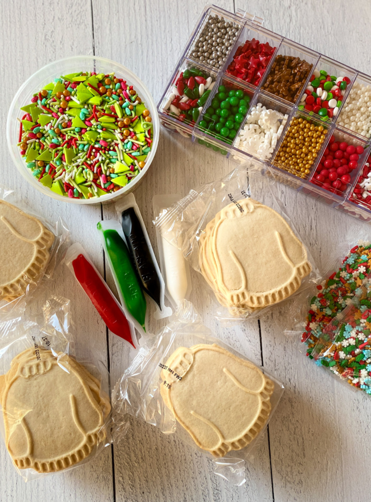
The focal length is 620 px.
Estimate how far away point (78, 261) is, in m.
0.478
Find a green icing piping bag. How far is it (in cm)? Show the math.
Location: (124, 274)
Endpoints: (107, 221), (144, 335)
Size in the image = √((144 - 107)² + (335 - 221)²) = 120 px
Physical size ≈ 9.2 cm
Distance from the camera = focal length · physical size / size in the image = 620 · 9.2 / 120 = 47.5 cm
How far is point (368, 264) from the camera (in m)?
0.478
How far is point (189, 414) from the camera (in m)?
0.446
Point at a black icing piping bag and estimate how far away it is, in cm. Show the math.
Location: (142, 253)
Endpoints: (124, 199), (164, 316)
Size in the image = √((164 - 124)² + (316 - 199)²) = 124 px
Physical size ≈ 9.6 cm
Distance from the camera = focal length · physical size / size in the image = 620 · 9.6 / 124 = 48.0 cm
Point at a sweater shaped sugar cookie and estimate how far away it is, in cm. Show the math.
Location: (217, 397)
Endpoints: (171, 355), (257, 434)
Size in the image = √((257 - 171)² + (434 - 355)²) = 117 px
Physical size ≈ 8.4 cm
Distance from the camera = focal length · physical size / size in the image = 620 · 8.4 / 117 = 44.5 cm
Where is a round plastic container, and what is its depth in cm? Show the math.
Location: (56, 74)
Endpoints: (6, 123), (156, 107)
Size in the image = √((156 - 6)² + (123 - 107)²) = 151 px
Physical size ≈ 11.8 cm
Distance from the camera = focal length · physical size / size in the image = 620 · 11.8 / 151 = 48.5 cm
